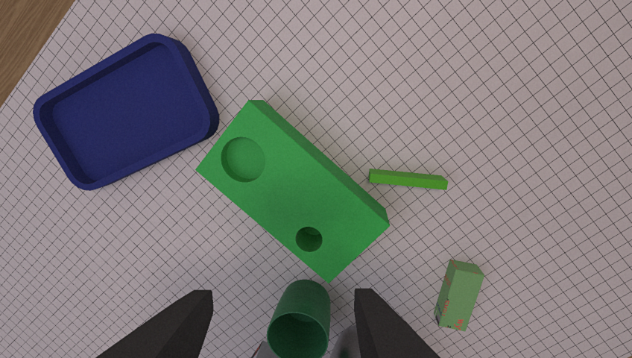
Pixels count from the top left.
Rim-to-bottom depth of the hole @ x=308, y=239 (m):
0.04 metres
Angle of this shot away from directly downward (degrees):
16 degrees
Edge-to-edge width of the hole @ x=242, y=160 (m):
0.04 metres
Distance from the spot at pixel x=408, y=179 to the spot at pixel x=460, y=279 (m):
0.11 metres
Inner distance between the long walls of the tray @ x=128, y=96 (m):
0.09 metres
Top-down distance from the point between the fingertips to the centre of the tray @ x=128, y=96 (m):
0.21 metres
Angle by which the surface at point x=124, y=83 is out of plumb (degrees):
90 degrees
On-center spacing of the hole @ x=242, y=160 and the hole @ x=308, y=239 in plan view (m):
0.09 metres
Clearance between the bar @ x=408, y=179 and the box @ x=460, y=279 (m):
0.08 metres
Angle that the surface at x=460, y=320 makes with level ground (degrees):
0 degrees
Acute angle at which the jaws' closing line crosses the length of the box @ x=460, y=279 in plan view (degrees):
81 degrees
